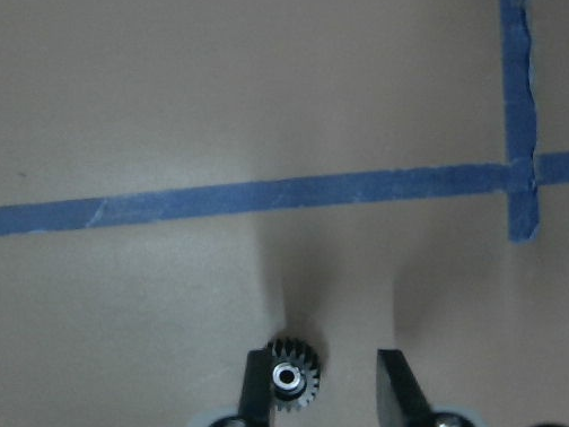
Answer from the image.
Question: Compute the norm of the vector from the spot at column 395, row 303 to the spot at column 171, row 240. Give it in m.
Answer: The segment joining the spot at column 395, row 303 and the spot at column 171, row 240 has a length of 0.079 metres.

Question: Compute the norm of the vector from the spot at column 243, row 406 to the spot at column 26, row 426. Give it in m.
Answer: The segment joining the spot at column 243, row 406 and the spot at column 26, row 426 has a length of 0.111 metres.

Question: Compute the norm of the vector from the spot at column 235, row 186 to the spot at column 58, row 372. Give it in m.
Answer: The segment joining the spot at column 235, row 186 and the spot at column 58, row 372 has a length of 0.093 metres.

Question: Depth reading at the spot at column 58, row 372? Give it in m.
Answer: The camera sees the spot at column 58, row 372 at a depth of 0.190 metres.

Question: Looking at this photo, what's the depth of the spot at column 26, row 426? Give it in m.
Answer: From the lens, the spot at column 26, row 426 is about 0.194 metres away.

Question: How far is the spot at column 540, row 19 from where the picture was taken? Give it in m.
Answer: The range from the camera to the spot at column 540, row 19 is 0.160 metres.

